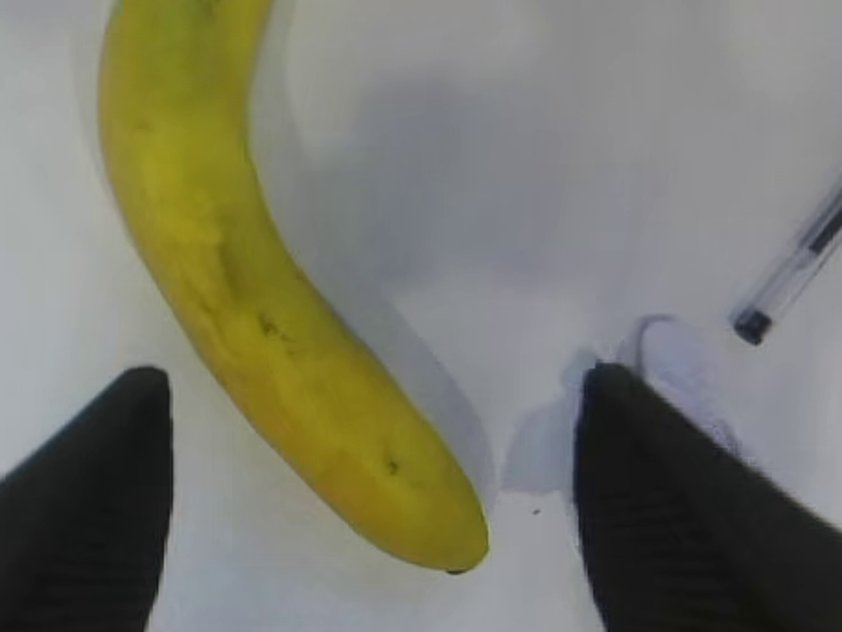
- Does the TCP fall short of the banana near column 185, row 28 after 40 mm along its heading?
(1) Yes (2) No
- (1) Yes
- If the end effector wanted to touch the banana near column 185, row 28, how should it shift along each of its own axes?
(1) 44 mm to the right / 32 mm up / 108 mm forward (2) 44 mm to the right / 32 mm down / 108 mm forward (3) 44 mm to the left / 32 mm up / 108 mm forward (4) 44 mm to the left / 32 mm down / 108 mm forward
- (3) 44 mm to the left / 32 mm up / 108 mm forward
